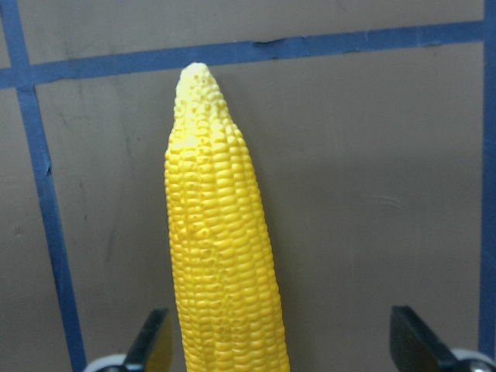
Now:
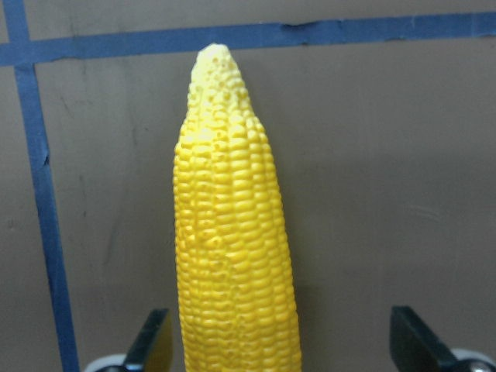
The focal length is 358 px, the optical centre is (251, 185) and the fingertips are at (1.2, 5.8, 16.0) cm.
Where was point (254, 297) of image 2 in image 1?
[240, 279]
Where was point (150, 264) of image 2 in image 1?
[147, 260]
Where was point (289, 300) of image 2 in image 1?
[270, 281]
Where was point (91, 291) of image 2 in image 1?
[94, 287]
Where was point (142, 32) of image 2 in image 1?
[131, 53]
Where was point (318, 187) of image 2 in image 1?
[292, 183]
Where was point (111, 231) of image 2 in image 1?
[111, 231]
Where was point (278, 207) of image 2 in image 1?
[257, 201]
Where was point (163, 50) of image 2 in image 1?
[150, 69]
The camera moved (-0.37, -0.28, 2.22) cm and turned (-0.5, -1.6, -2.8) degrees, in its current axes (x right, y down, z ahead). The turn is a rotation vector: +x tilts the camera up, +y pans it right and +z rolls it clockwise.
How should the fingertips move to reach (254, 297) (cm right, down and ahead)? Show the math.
Match in image 1: (240, 279)
Lens distortion: small
Without the rotation = (240, 279) rotated by (0.5, 1.6, 2.8) degrees = (246, 275)
Parallax in y = 275 - 297 = -22 px
Pixels from centre = 275 - 185 = 90 px
Depth = (focal length * move down - pixels from centre * move ahead) / parallax = (358 * (-0.28) - 90 * 2.22) / (-22) = (-100.24 - 199.8) / (-22) = -300.04 / (-22) = 13.6 cm
Right of the camera = (x - centre x) * depth / focal length = (254 - 251) * 13.6 / 358 = 0.1 cm
Down from the camera = (y - centre y) * depth / focal length = (297 - 185) * 13.6 / 358 = 4.3 cm
From the fingertips = (right, down, depth) - fingertips = (0.1, 4.3, 13.6) - (1.2, 5.8, 16.0) = (-1.1, -1.5, -2.4) cm
If I closed now, would that point be between the fingertips? no
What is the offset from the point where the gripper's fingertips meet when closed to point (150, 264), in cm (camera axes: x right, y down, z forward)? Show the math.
Match in image 1: (147, 260)
Lens distortion: small
Without the rotation = (147, 260) rotated by (0.5, 1.6, 2.8) degrees = (155, 251)
Parallax in y = 251 - 264 = -13 px
Pixels from centre = 251 - 185 = 66 px
Depth = (focal length * move down - pixels from centre * move ahead) / parallax = (358 * (-0.28) - 66 * 2.22) / (-13) = (-100.24 - 146.52) / (-13) = -246.76 / (-13) = 19.0 cm
Right of the camera = (x - centre x) * depth / focal length = (150 - 251) * 19.0 / 358 = -5.4 cm
Down from the camera = (y - centre y) * depth / focal length = (264 - 185) * 19.0 / 358 = 4.2 cm
From the fingertips = (right, down, depth) - fingertips = (-5.4, 4.2, 19.0) - (1.2, 5.8, 16.0) = (-6.6, -1.6, 3.0) cm
If I closed now, would that point be between the fingertips? no
